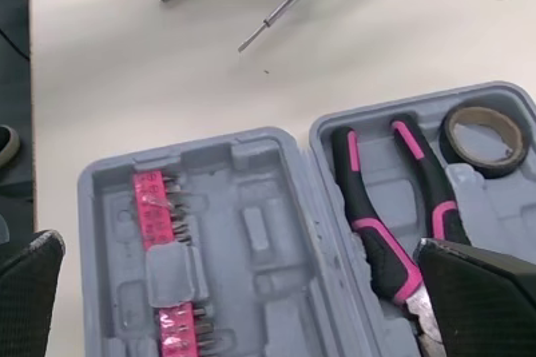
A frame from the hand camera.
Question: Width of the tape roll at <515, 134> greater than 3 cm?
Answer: Yes

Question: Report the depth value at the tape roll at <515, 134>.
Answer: Approx. 26.4 cm

